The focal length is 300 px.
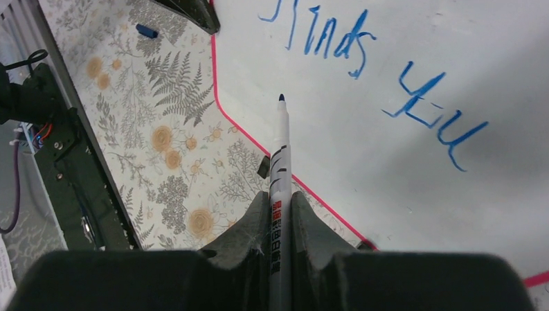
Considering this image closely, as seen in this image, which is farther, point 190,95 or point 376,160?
point 190,95

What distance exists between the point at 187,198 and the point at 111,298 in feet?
1.38

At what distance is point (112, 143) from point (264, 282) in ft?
1.62

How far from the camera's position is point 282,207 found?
124 mm

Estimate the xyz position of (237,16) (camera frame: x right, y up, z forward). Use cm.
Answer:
(-3.3, 12.4, 27.1)

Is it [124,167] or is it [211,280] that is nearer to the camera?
[211,280]

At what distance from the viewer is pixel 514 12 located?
12.4 centimetres

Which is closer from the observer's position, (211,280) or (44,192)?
(211,280)

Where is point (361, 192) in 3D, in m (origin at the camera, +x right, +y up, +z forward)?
(0.081, -0.035, 0.278)

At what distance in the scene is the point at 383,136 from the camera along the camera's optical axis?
0.722 feet

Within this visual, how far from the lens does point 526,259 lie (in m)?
0.18

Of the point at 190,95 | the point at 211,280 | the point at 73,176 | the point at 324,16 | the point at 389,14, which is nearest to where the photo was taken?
the point at 211,280

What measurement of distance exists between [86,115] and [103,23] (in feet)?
0.56

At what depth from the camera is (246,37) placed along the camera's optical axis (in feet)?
0.92

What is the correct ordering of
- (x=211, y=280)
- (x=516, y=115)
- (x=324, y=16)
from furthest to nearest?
(x=324, y=16) → (x=516, y=115) → (x=211, y=280)

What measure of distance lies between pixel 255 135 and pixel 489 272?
0.34m

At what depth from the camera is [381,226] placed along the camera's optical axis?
0.932 ft

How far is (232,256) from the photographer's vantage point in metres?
0.07

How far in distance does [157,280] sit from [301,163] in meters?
0.30

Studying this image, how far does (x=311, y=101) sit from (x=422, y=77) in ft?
0.34

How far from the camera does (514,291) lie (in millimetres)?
29

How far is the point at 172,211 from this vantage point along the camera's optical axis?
0.44 metres

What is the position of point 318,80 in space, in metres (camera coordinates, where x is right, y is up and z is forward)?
(0.035, 0.059, 0.237)
